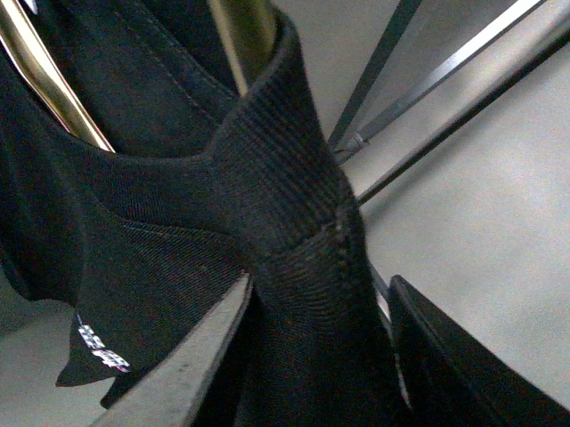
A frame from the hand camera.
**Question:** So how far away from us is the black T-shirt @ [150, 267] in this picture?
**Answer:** 12.0 cm

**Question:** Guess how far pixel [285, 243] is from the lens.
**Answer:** 6.8 cm

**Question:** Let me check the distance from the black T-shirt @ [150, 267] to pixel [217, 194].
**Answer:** 5.6 cm

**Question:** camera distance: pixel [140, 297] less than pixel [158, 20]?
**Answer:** No

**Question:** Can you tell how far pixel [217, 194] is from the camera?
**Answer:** 7.8 cm

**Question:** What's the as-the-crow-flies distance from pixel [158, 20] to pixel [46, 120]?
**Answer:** 6.5 cm

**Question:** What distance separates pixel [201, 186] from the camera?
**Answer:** 8.2 cm

